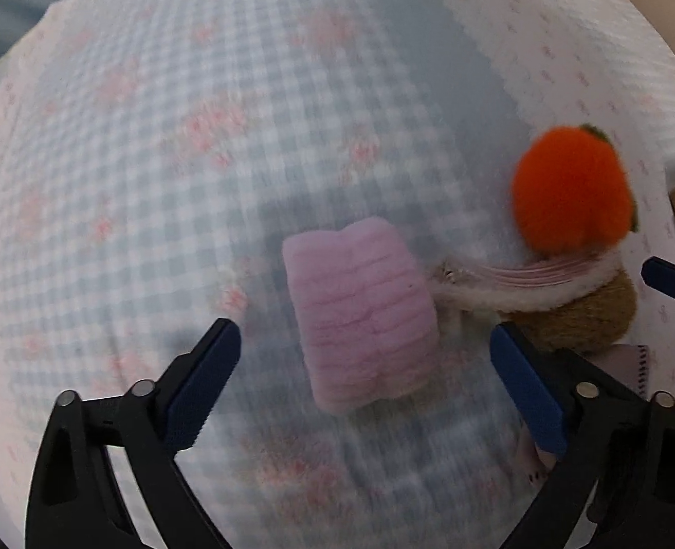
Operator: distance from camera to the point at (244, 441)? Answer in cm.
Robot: roughly 13.7 cm
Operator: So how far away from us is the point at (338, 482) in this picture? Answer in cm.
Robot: roughly 13.2 cm
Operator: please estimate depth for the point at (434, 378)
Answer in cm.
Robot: roughly 14.3 cm
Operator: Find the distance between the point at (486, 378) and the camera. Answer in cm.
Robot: roughly 14.2 cm
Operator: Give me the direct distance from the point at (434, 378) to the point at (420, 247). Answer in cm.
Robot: roughly 6.6 cm
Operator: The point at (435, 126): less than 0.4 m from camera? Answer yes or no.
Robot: yes
